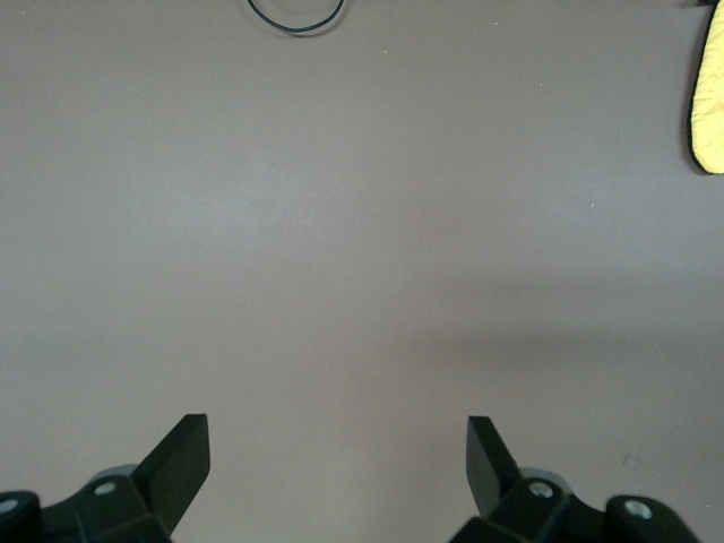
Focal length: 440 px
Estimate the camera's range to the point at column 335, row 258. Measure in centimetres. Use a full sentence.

In this image, the depth of the point at column 335, row 258 is roughly 63.4 centimetres.

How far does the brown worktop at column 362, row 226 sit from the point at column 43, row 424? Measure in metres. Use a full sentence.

The straight-line distance between the point at column 43, row 424 and the brown worktop at column 362, row 226 is 0.581 metres.

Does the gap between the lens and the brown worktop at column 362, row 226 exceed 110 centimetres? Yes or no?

No.

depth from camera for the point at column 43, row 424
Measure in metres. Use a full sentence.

The point at column 43, row 424 sits 0.674 metres from the camera.

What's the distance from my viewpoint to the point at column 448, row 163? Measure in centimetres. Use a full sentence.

In camera coordinates, the point at column 448, row 163 has a depth of 61.8 centimetres.

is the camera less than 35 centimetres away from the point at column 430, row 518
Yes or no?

No.

